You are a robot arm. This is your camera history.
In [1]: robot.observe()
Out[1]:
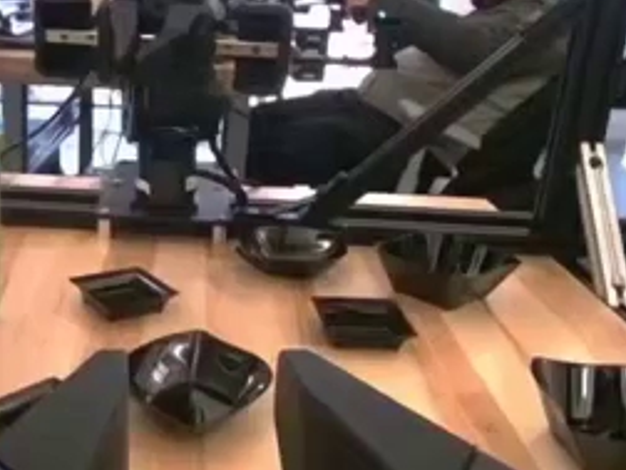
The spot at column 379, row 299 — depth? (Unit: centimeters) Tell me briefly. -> About 61.4 centimeters.
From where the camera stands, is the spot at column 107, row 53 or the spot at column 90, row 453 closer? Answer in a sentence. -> The spot at column 90, row 453 is closest.
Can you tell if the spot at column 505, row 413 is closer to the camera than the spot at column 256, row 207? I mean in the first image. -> Yep
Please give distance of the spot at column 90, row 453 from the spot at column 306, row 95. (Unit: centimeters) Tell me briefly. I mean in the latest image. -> Close to 239.6 centimeters.
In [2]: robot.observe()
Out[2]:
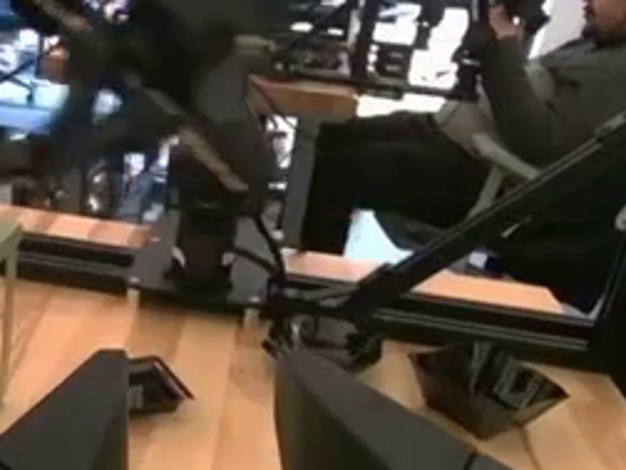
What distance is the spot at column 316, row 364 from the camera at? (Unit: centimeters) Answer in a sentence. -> The depth is 10.4 centimeters.
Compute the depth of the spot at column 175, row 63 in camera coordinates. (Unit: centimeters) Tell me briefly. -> 41.5 centimeters.
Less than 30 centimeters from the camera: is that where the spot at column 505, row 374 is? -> Nope
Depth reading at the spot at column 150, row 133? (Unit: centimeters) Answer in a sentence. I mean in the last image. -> I'd estimate 42.6 centimeters.
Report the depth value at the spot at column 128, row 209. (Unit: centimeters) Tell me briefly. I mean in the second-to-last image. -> Roughly 73.7 centimeters.
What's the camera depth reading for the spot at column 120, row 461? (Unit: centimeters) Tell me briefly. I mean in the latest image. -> About 9.0 centimeters.
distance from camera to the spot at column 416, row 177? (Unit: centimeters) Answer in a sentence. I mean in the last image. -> The depth is 228.2 centimeters.
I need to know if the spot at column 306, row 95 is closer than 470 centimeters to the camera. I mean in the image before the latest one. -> Yep
